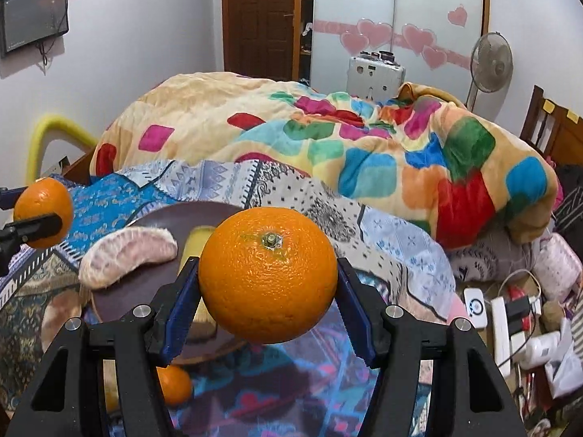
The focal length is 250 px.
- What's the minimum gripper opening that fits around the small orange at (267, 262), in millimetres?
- I'd say 59 millimetres.
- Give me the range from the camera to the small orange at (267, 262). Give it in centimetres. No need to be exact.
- Maybe 9 centimetres.
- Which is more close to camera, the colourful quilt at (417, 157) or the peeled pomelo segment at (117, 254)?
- It looks like the peeled pomelo segment is nearer.
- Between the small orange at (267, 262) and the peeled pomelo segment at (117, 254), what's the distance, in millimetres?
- I get 190 millimetres.
